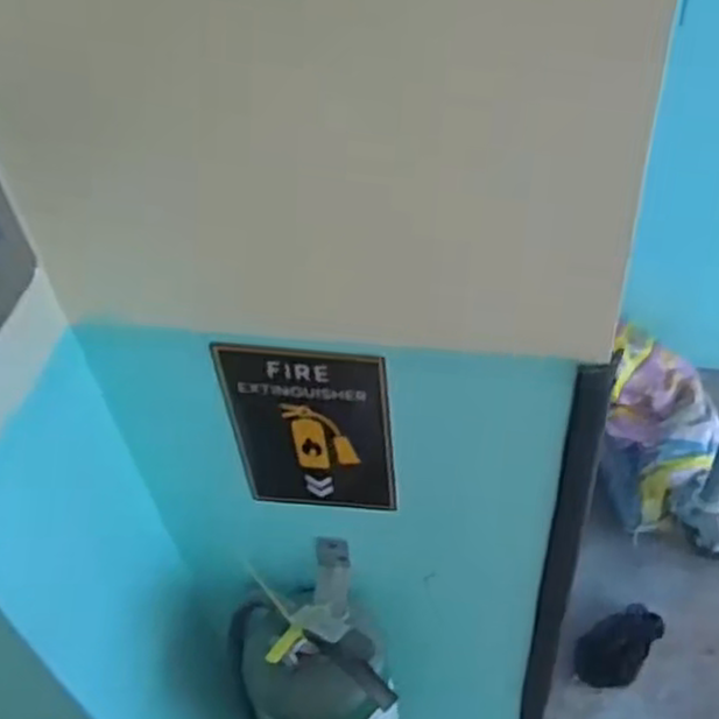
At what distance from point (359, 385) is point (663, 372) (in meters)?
1.327

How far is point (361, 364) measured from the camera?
2.017ft

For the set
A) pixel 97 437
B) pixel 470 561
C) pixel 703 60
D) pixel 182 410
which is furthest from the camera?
pixel 703 60

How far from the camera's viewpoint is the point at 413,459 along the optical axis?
1293mm

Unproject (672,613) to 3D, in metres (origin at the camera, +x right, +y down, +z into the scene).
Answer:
(0.595, 0.484, 1.516)

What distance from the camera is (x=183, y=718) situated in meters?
0.948

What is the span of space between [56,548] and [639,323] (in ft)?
4.780

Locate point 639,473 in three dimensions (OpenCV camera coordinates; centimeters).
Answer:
(55.4, 22.6, 161.3)

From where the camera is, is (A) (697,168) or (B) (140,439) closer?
(B) (140,439)

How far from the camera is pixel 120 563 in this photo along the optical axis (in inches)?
30.73

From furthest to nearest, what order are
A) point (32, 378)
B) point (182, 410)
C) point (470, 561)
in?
point (470, 561), point (182, 410), point (32, 378)

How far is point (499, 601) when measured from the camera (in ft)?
4.341

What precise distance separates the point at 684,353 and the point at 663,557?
0.471 meters

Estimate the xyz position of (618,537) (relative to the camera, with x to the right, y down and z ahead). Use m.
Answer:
(0.513, 0.355, 1.613)

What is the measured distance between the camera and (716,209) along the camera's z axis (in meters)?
1.658

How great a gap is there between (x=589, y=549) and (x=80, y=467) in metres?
1.195

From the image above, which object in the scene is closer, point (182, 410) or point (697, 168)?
point (182, 410)

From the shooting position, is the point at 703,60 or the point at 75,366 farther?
the point at 703,60

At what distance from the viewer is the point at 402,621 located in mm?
1340

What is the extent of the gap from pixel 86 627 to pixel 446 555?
2.252 feet

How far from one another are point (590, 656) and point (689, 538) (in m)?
0.318

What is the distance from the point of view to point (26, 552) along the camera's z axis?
25.71 inches

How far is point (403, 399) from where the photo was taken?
49.76 inches
